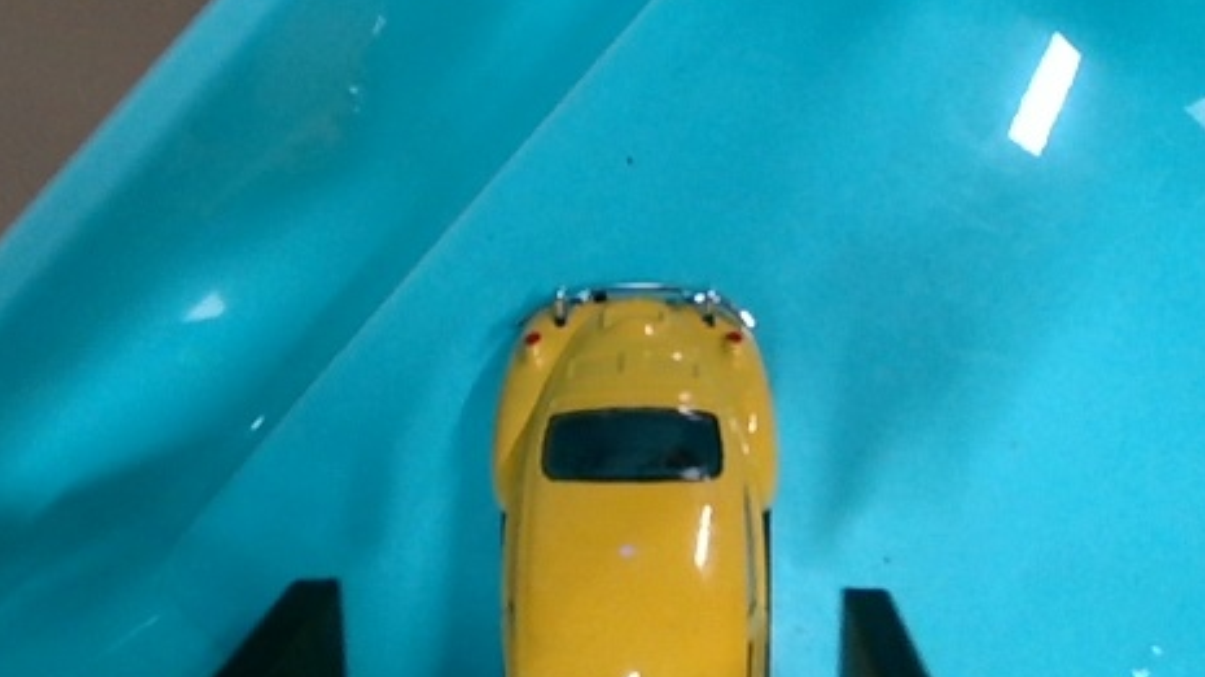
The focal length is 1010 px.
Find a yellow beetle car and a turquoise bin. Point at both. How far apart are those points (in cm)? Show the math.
Yellow beetle car: at (638, 455), depth ≈ 14.9 cm
Turquoise bin: at (983, 1), depth ≈ 18.1 cm
Gap in the image plane ≈ 9.7 cm
Depth gap = 18.1 − 14.9 = 3.2 cm
Distance = √(gap in the image plane² + depth gap²) = √(9.7² + 3.2²) = 10.2 cm
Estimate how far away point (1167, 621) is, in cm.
18.2
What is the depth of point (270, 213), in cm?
10.8
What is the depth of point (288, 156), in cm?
10.1
